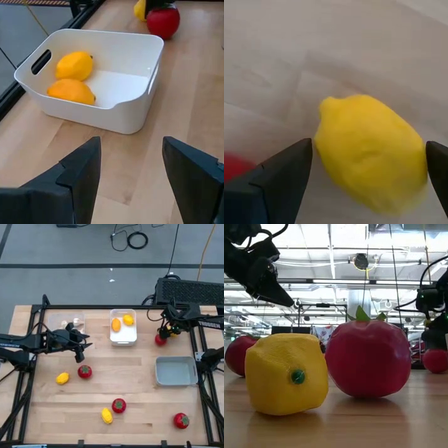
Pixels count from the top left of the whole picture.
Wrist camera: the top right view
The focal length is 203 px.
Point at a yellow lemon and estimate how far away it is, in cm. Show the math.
Position in the image: (370, 152)
Edge pixels: (319, 109), (421, 194)
Apparent size = √((421 − 319)² + (194 − 109)²) = 133 px
True size ≈ 6.7 cm
Depth = focal length × true size / apparent size = 203 × 6.7 / 133 = 10.2 cm
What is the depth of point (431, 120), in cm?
13.3
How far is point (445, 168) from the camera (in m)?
0.087
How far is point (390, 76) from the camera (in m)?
0.127
